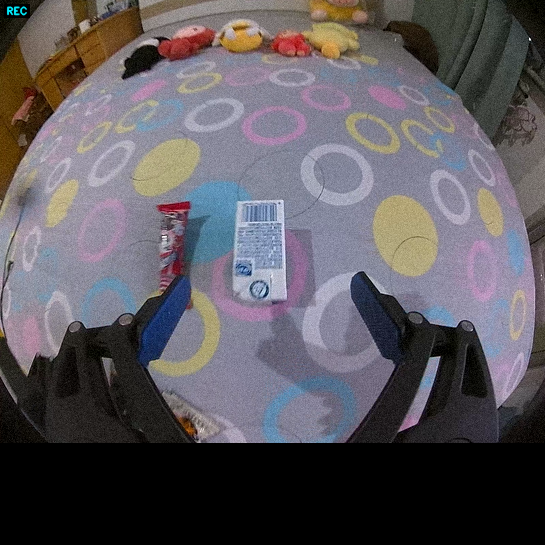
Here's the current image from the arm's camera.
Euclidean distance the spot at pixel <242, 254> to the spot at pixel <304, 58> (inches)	22.8
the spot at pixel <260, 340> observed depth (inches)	7.2
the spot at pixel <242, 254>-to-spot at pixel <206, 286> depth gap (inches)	2.0
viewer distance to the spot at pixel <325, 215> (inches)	9.6
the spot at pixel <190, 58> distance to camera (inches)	19.3
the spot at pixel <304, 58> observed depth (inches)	18.1
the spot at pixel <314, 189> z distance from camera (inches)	10.2
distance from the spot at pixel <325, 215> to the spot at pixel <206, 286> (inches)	6.2
